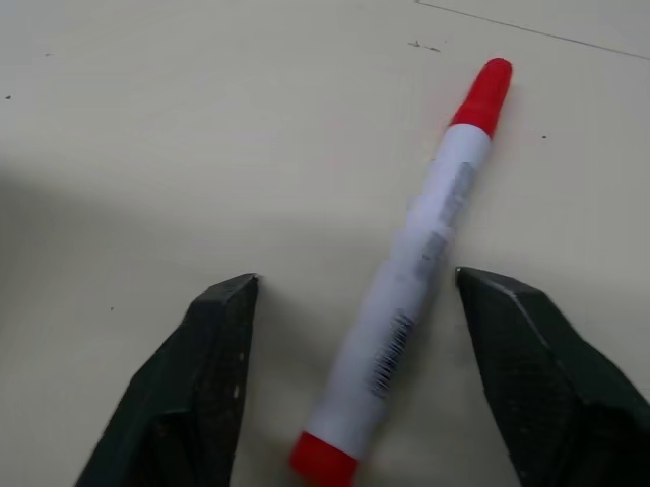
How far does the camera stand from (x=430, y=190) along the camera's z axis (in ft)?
0.342

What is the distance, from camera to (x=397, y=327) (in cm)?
9.1

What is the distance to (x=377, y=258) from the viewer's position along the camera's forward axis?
10.6cm

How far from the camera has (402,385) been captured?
0.094m

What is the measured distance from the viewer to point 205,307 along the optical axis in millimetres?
74

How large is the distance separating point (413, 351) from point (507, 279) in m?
0.028

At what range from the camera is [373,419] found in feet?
0.283

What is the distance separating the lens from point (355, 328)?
0.307 ft

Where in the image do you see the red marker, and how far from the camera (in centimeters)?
[418, 266], 9.6 centimeters

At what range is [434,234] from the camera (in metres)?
0.099

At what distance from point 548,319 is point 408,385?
0.123 feet

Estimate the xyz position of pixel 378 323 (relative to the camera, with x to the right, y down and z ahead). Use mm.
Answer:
(13, 18, 91)

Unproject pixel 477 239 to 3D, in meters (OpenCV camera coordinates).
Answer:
(0.043, -0.002, 0.109)

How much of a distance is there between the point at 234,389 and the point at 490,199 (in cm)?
8.6

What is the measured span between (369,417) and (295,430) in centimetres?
1.8
